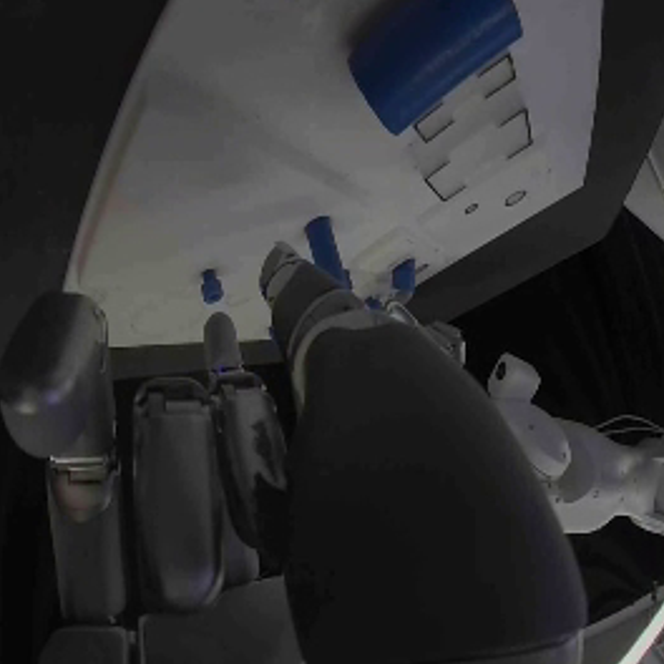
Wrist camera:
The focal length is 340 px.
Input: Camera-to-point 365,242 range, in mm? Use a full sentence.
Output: Along the camera's viewing axis, point 365,242 is 285 mm out.
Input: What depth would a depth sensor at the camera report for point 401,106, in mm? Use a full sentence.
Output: Point 401,106 sits 116 mm from the camera.
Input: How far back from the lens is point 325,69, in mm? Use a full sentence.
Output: From the lens, point 325,69 is about 126 mm away.
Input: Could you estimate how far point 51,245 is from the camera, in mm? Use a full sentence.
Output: The z-distance from the camera to point 51,245 is 143 mm.
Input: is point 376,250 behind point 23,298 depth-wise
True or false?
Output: true
